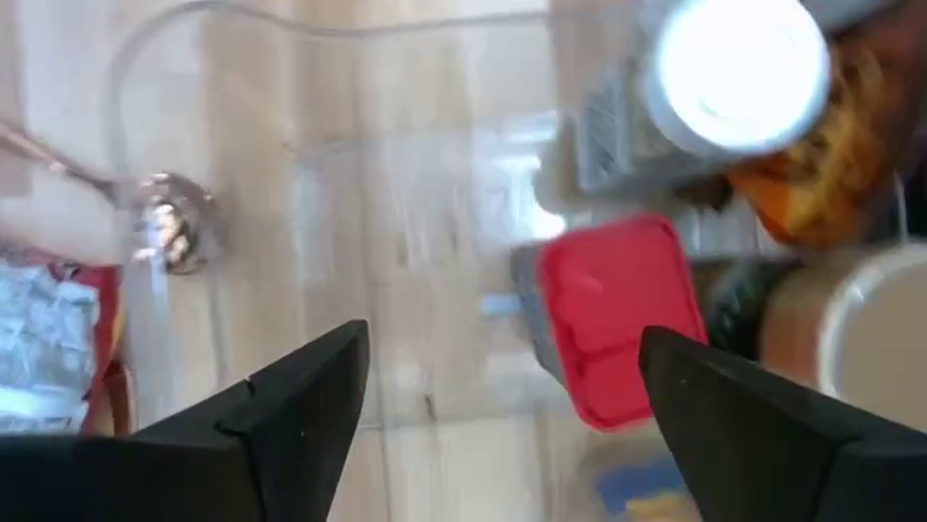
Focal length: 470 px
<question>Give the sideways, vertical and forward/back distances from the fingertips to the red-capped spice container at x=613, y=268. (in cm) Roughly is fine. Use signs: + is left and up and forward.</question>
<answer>[-4, 0, 5]</answer>
